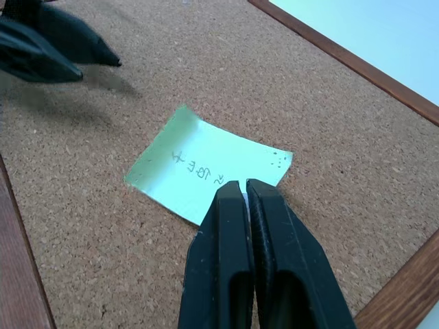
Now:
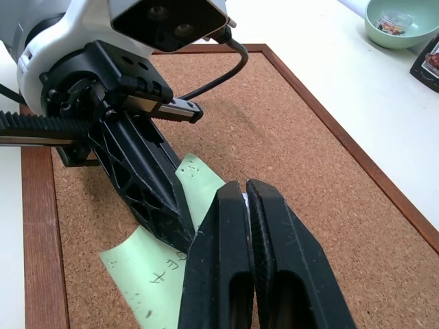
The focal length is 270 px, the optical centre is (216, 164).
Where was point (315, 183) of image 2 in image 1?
[272, 73]
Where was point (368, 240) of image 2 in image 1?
[335, 111]
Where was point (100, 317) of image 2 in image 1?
[59, 228]
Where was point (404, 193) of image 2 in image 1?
[372, 65]
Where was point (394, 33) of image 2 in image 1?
out of view
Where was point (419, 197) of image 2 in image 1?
[389, 65]
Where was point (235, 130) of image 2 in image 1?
[180, 44]
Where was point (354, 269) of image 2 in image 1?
[323, 139]
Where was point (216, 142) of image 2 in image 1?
[160, 58]
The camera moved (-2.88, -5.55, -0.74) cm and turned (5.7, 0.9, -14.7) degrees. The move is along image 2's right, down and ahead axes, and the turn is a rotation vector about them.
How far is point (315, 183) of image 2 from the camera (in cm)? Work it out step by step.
Same point in image 1: (272, 73)
Lens distortion: small
With the camera's turn undone = (272, 73) rotated by (-5.7, -0.9, 14.7) degrees = (284, 118)
Shift in y = 118 − 183 = -65 px
Pixels from centre = 118 − 164 = -46 px
Depth = (focal length × move down − pixels from centre × move ahead) / shift = (270 × (-5.55) − (-46) × (-0.74)) / (-65) = (-1498.5 − 34.04) / (-65) = -1532.54 / (-65) = 23.6 cm
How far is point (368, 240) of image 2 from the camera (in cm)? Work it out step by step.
Same point in image 1: (335, 111)
Lens distortion: small
With the camera's turn undone = (335, 111) rotated by (-5.7, -0.9, 14.7) degrees = (335, 169)
Shift in y = 169 − 240 = -71 px
Pixels from centre = 169 − 164 = 5 px
Depth = (focal length × move down − pixels from centre × move ahead) / shift = (270 × (-5.55) − 5 × (-0.74)) / (-71) = (-1498.5 − (-3.7)) / (-71) = -1494.8 / (-71) = 21.1 cm
